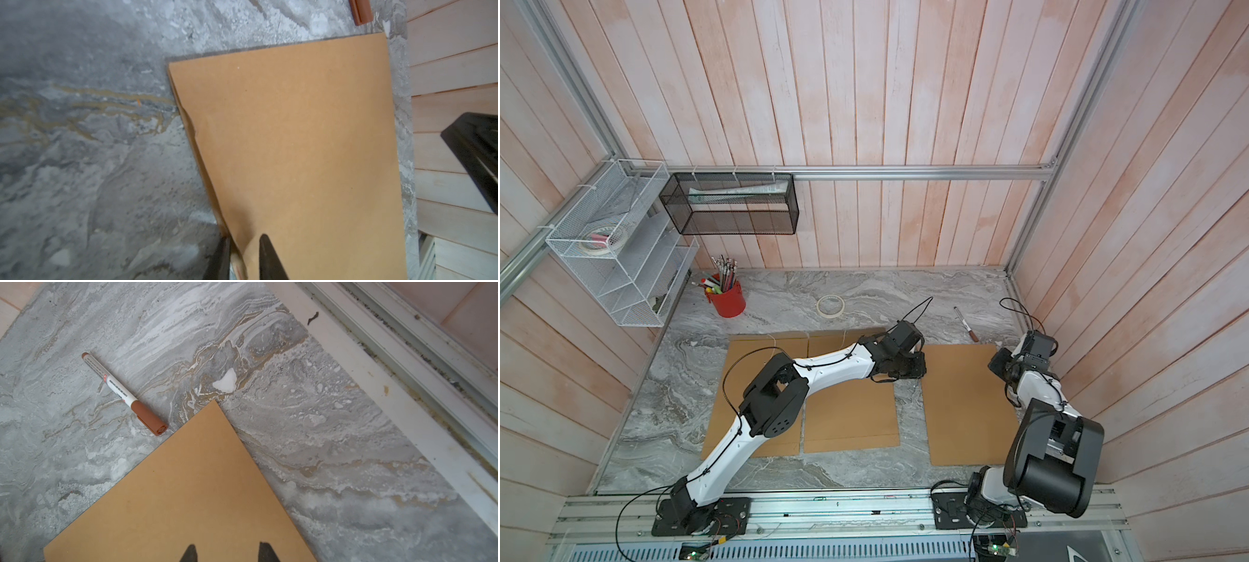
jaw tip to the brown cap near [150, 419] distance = 13.4 cm.
